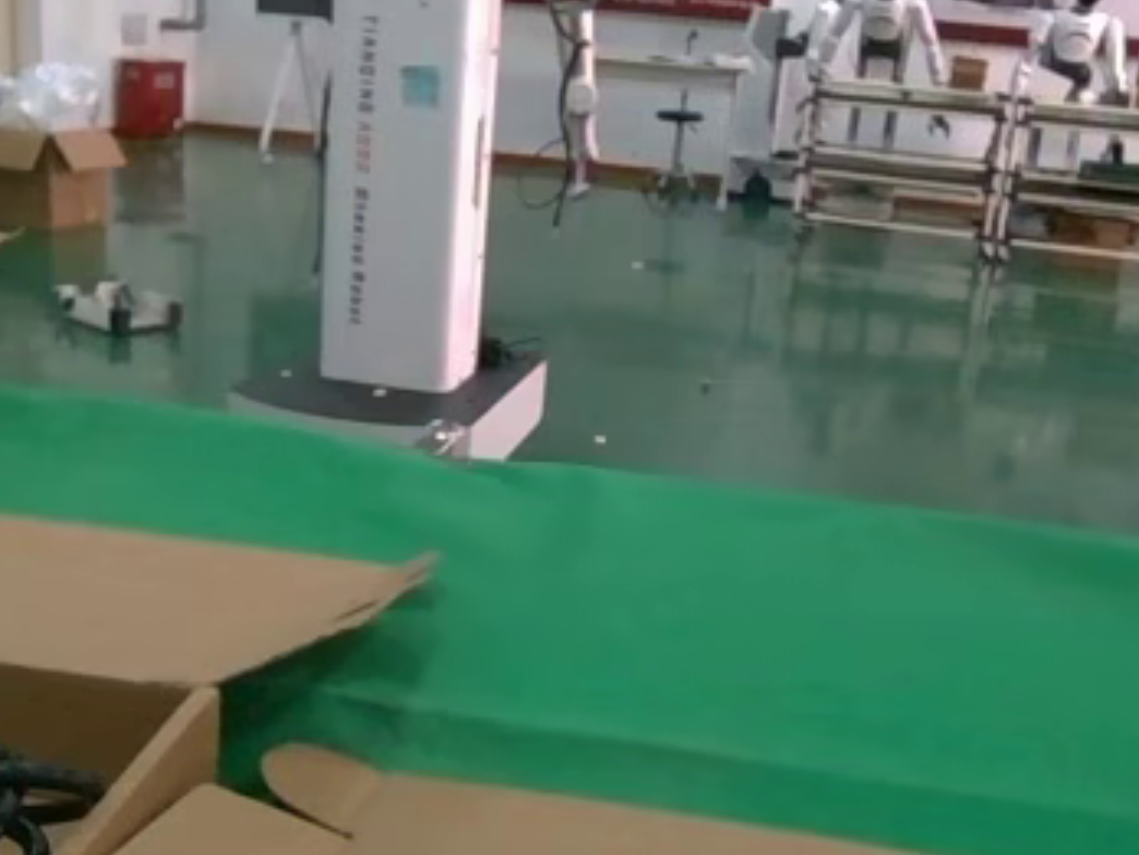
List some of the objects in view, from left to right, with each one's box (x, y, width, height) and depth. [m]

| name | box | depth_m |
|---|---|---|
| red box | [115, 59, 72, 79] | 6.951 |
| metal rack | [792, 79, 219, 183] | 6.499 |

